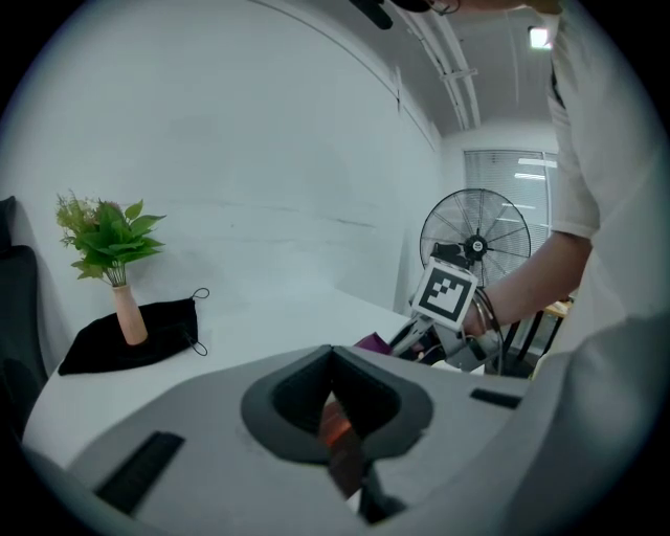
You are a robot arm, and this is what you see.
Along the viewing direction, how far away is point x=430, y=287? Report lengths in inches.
Depth: 7.0 inches.

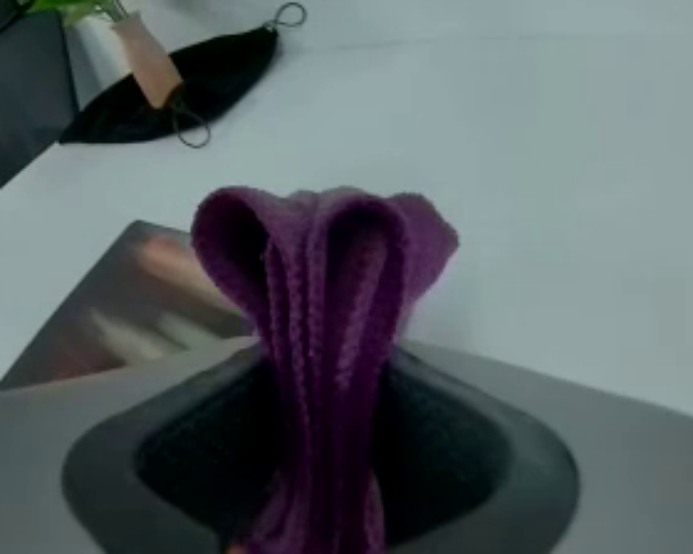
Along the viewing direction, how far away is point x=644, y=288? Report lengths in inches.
Depth: 6.4 inches.

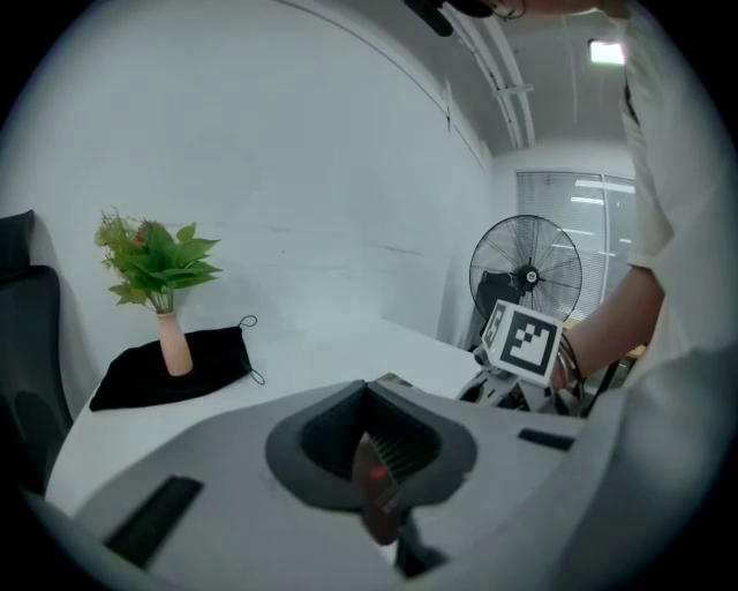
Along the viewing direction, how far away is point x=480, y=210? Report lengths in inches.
Depth: 57.9 inches.

